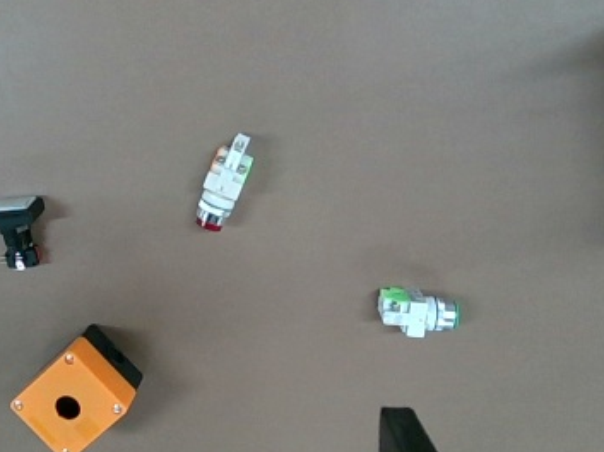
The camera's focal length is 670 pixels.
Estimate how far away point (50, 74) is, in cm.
57.7
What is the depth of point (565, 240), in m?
0.555
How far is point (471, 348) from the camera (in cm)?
57.8
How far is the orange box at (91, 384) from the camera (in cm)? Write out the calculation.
Real span ~ 9.8 cm
Edge pixels: (38, 436), (123, 354)
Span in pixels = sqrt((123 - 38)**2 + (436 - 354)**2) = 118 px
Distance = focal length * real span / span in pixels = 670 * 9.8 / 118 = 55.6 cm
